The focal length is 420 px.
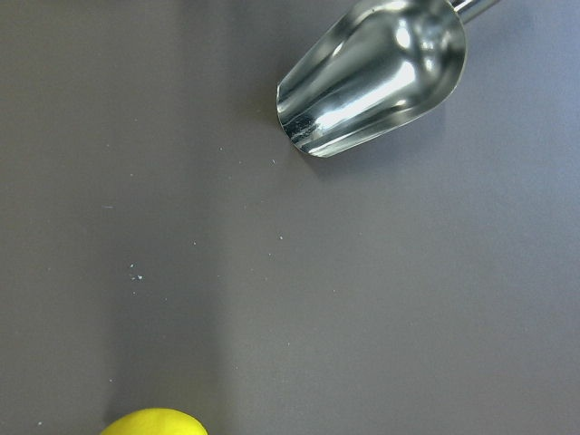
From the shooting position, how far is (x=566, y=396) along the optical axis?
1.164ft

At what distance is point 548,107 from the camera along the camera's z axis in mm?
355

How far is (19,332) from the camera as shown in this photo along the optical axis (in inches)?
13.24

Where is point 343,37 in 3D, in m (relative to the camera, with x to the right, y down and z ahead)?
(0.040, -0.135, 0.318)

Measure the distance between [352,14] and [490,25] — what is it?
5.05 inches

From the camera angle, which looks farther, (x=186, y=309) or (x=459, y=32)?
(x=186, y=309)

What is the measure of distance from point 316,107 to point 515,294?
228mm

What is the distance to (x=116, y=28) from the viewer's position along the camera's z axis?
1.115ft

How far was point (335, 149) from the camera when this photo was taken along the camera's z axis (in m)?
0.334

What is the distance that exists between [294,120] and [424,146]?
0.111 metres

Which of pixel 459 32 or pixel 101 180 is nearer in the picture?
pixel 459 32

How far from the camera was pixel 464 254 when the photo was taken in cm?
35.1

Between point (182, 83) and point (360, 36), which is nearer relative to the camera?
point (360, 36)

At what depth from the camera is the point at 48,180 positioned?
33.7cm

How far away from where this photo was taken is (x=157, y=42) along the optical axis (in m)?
0.341

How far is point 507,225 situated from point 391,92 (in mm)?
150

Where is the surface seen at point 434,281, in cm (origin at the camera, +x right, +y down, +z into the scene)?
(12.0, 5.5, 35.0)

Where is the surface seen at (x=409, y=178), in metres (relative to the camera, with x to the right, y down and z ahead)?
(0.098, -0.032, 0.350)

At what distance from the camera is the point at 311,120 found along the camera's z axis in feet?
1.088

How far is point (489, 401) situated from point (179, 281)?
27.8 cm

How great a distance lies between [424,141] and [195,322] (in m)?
0.241
